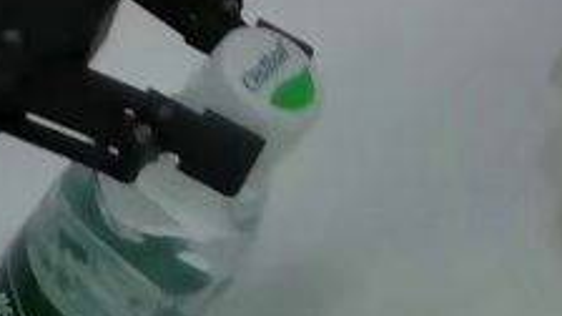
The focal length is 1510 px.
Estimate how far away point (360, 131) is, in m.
0.638
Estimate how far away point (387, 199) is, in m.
0.584
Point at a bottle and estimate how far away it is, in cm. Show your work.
Location: (111, 267)
Opposite edges: (64, 171), (210, 304)
Span in the image = √((210 - 64)² + (304 - 171)²) = 197 px
Physical span ≈ 5.8 cm
Distance from the camera = focal length × physical span / span in the image = 1510 × 5.8 / 197 = 44.5 cm
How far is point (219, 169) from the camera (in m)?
0.403
